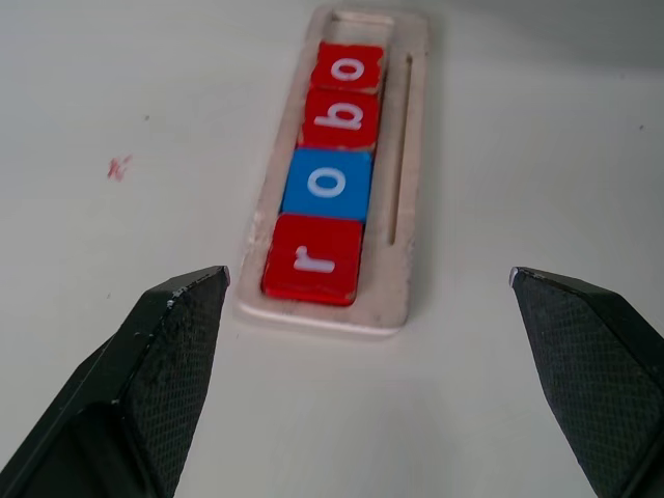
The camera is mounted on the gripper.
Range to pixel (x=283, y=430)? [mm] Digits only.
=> 130
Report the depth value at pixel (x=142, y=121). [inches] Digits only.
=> 7.2
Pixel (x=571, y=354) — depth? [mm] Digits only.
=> 79
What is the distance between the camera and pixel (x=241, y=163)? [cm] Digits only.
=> 17.3
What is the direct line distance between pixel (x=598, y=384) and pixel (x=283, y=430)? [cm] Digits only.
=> 9.2
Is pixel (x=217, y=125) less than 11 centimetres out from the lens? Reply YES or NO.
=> NO
